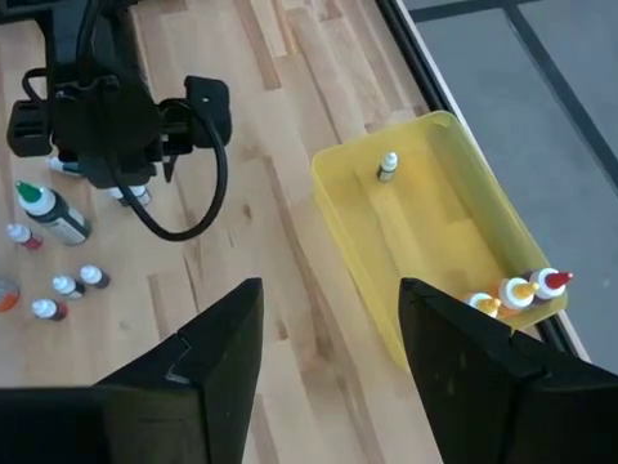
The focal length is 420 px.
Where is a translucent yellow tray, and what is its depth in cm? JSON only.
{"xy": [429, 226], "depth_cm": 51.1}
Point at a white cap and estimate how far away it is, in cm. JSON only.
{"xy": [43, 307], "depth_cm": 40.9}
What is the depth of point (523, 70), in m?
1.73
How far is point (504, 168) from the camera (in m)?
1.55
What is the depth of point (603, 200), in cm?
153.0
